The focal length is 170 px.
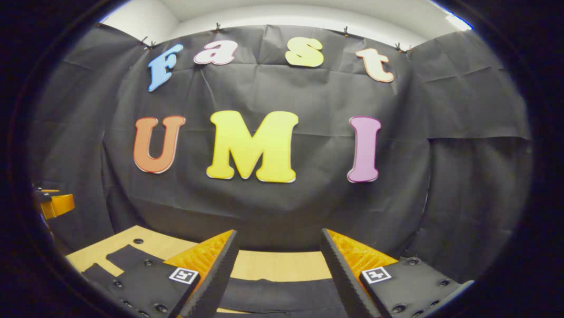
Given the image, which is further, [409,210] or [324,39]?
[324,39]

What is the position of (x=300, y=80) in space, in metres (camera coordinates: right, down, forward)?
(0.086, -0.406, 0.690)

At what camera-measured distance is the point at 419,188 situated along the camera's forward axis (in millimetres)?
654

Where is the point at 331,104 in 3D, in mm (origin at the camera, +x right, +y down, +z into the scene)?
(215, -269, 680)

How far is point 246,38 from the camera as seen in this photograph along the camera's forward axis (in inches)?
27.97

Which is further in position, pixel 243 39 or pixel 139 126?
pixel 243 39

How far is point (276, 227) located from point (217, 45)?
1.11 m

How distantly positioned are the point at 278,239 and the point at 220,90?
2.531 ft

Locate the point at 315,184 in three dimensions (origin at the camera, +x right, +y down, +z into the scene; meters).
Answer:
(0.130, 0.111, 0.629)

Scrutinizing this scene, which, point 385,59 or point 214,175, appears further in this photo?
point 385,59

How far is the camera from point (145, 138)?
0.59 metres

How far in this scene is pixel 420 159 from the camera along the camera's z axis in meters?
0.67

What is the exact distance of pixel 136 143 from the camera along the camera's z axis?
1.912 ft

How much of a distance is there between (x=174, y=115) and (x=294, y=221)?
0.74m

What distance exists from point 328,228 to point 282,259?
0.25 metres

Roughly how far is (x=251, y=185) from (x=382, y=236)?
0.70m

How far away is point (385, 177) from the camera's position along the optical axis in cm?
67.3

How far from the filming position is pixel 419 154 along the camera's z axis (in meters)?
0.67

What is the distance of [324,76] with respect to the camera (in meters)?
0.71

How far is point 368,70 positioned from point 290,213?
0.92 metres

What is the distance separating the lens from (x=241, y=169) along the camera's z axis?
2.064 ft
